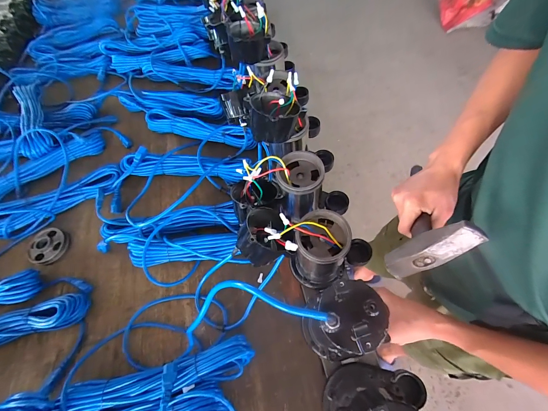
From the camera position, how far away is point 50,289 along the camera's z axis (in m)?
0.591

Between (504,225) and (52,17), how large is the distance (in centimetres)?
173.3

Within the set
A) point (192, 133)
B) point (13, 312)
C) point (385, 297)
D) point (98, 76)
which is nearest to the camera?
point (385, 297)

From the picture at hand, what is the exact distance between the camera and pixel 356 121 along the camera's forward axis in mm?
1947

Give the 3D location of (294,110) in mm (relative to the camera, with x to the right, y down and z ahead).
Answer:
(40, -188, 515)

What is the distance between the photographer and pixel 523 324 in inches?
13.87

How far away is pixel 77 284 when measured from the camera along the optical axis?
59.0 cm

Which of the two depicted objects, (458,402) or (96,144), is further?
(458,402)

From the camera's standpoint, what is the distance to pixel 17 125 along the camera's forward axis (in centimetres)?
83.3

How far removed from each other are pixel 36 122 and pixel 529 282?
1.189 metres

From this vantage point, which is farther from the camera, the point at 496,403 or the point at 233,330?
the point at 496,403

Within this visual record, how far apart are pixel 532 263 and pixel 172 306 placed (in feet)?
1.995

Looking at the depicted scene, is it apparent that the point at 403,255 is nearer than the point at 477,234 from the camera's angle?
No

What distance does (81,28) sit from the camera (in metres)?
1.116

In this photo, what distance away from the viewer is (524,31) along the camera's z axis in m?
0.321

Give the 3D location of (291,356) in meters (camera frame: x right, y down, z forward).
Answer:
(0.035, 0.296, 0.513)

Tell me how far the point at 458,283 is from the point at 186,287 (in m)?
0.524

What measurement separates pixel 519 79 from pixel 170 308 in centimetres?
72.7

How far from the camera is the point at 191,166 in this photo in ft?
2.337

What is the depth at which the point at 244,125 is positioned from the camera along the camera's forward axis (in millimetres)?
713

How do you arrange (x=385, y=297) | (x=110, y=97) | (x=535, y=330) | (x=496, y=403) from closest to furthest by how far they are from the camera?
(x=535, y=330)
(x=385, y=297)
(x=110, y=97)
(x=496, y=403)

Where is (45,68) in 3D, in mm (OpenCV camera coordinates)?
(-847, -509, 973)

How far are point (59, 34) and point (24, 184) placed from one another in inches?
29.17
